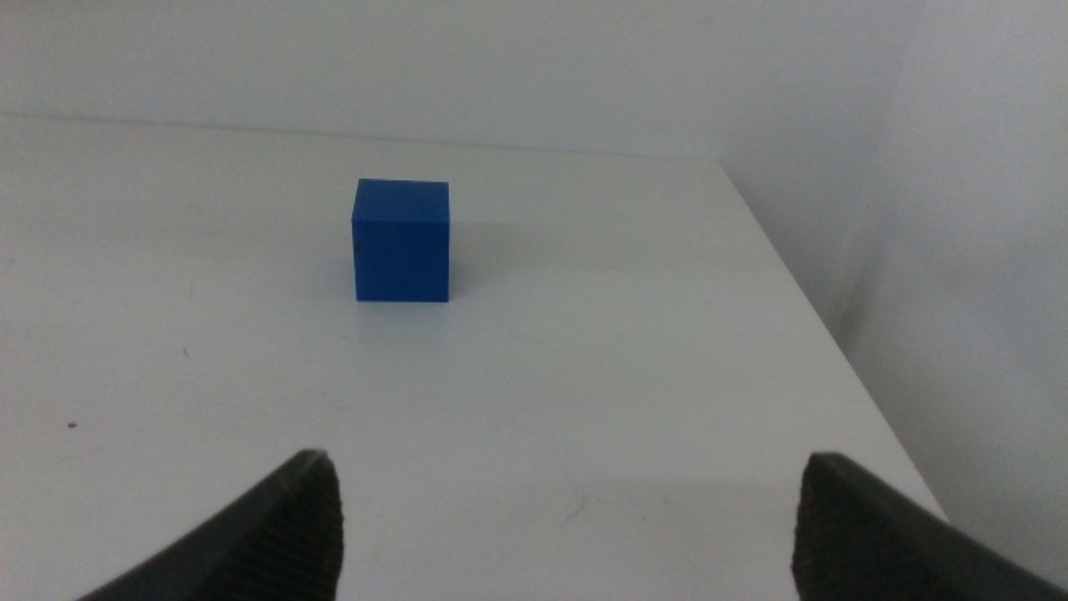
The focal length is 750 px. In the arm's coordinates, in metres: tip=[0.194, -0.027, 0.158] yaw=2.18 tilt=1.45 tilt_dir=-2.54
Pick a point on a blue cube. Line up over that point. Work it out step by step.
Blue cube: pixel (403, 207)
Where the gripper would land: below the picture
Error right in the picture ≈ -0.077 m
Error up in the picture ≈ 0.306 m
Picture right, in the arm's axes = (cos(yaw), sin(yaw)) = (cos(2.18), sin(2.18)) = (-0.572, 0.820)
Picture up, in the arm's axes = (-sin(yaw), cos(yaw)) = (-0.820, -0.572)
Move = error right × picture right + error up × picture up = -0.077 × (-0.572, 0.820) + 0.306 × (-0.820, -0.572) = (-0.207, -0.238) m
Target = tip + move = (0.194, -0.027) + (-0.207, -0.238) = (-0.013, -0.265) m
Length of the move = √((-0.207)² + (-0.238)²) = 0.315 m
Lined up to begin with (within 0.02 m)? 0.315 ≥ 0.02, so no
